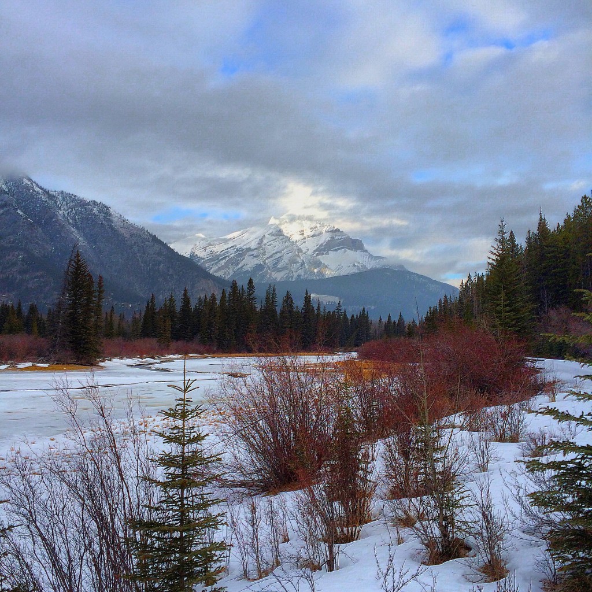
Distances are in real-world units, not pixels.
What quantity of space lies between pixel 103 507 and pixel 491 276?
48.4 m

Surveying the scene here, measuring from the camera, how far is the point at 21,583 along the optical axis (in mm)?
4375

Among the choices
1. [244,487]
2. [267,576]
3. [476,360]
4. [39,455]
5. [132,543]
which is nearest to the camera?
[132,543]

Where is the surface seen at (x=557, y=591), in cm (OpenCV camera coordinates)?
(222, 251, 374)

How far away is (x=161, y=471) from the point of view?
9.58m

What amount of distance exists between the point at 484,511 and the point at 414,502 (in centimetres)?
194

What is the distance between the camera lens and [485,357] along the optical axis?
19000 millimetres

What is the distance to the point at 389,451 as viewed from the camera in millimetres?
7879

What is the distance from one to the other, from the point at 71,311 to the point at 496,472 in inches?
2125

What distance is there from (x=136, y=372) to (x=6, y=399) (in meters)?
22.0

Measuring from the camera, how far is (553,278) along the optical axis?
63.5 metres

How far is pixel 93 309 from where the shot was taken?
5503cm

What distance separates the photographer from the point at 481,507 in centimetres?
496

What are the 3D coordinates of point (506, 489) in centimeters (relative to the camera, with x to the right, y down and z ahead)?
(332, 306, 696)

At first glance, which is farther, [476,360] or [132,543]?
[476,360]

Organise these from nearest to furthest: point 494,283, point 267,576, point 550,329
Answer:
1. point 267,576
2. point 494,283
3. point 550,329

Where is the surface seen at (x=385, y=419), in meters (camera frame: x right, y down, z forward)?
(2.04, 2.81, 10.03)

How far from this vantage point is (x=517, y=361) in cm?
2130

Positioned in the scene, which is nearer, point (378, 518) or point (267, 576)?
point (267, 576)

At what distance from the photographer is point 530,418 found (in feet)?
44.5

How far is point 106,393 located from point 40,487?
16979 mm

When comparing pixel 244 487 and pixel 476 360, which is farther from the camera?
pixel 476 360

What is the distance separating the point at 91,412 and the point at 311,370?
12980 millimetres
